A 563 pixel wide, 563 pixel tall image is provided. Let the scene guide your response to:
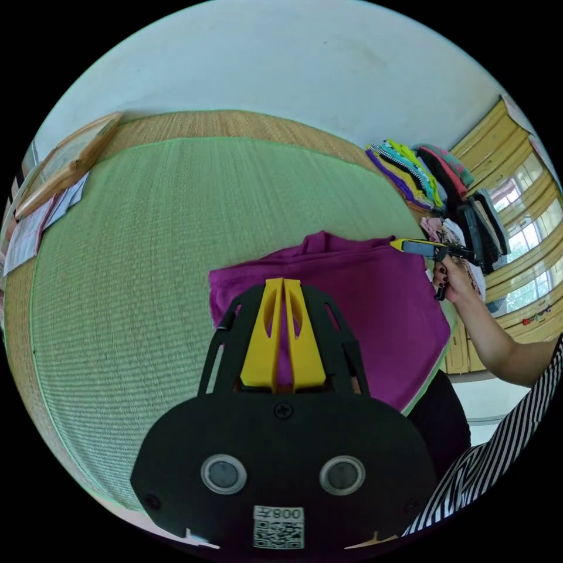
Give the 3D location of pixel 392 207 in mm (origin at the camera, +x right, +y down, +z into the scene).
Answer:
(348, -255, 422)

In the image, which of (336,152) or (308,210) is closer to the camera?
(308,210)

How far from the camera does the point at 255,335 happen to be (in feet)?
0.262

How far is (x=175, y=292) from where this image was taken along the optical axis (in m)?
0.153

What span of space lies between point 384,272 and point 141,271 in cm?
36.9

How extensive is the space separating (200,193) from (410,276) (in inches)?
17.25

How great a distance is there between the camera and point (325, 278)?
216 mm

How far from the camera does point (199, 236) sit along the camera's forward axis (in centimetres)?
18.0

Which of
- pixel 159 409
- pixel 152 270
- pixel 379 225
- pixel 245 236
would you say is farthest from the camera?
pixel 379 225

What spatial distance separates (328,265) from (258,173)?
204 millimetres

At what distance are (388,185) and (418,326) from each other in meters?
0.549

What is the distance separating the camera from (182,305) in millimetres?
152

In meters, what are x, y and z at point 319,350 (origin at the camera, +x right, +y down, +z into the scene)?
(0.017, 0.030, 0.074)

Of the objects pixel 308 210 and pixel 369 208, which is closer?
pixel 308 210

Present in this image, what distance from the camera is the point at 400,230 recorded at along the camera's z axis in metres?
0.386

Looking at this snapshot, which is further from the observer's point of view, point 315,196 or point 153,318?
point 315,196

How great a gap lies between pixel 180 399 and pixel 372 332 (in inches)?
10.22

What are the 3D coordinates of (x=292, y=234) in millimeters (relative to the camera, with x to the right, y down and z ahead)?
(13, -75, 229)

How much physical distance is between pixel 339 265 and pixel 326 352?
0.181 meters

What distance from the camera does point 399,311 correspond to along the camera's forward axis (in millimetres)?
262

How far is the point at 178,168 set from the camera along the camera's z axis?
0.199m

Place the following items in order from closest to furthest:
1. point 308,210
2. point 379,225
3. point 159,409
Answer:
point 159,409 < point 308,210 < point 379,225

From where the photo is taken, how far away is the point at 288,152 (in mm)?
313
